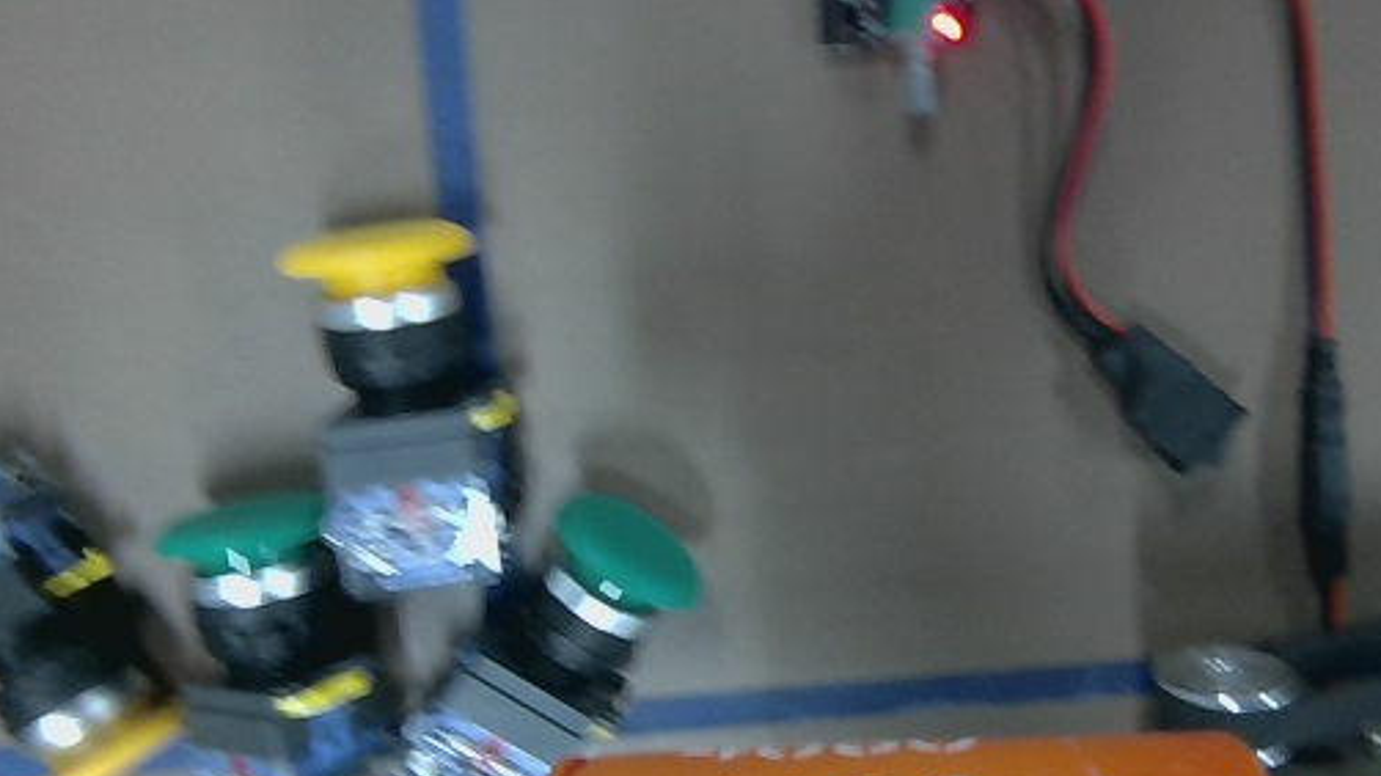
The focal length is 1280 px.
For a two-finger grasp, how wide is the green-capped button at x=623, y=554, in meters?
approx. 0.036 meters

